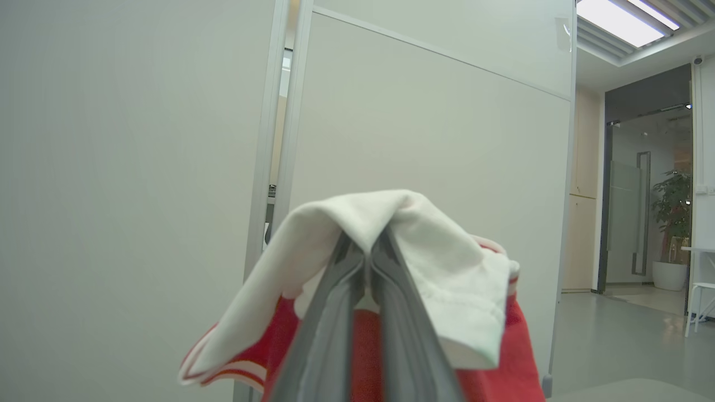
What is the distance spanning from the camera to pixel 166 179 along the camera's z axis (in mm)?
581

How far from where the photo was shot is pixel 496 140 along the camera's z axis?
2.861ft

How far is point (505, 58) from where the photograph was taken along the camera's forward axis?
2.934ft

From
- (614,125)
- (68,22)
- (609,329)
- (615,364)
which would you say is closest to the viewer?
(68,22)

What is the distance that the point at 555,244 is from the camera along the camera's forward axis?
0.949 meters

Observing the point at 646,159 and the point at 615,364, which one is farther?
the point at 646,159

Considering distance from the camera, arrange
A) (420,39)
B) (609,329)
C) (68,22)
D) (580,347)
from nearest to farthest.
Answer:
(68,22)
(420,39)
(580,347)
(609,329)

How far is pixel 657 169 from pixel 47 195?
18.863 ft

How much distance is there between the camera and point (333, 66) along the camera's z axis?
0.705m

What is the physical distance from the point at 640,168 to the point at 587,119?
1.103 m

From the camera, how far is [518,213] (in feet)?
2.934

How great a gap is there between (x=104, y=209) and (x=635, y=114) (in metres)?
5.149

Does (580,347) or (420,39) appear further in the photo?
(580,347)

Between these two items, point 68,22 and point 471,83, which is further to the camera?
point 471,83

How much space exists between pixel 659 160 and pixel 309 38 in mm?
5272

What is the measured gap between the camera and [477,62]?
2.812 ft

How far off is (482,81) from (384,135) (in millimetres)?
397

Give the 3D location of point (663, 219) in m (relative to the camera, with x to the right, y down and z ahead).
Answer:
(4.239, 0.269, 3.585)

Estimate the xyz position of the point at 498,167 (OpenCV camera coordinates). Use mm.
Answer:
(455, -103, 873)

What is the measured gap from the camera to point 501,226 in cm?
87.0

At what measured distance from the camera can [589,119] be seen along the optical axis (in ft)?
11.120

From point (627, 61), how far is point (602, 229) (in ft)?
6.785

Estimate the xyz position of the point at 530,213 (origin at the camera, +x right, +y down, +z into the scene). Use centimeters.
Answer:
(58.6, 4.5, 91.2)
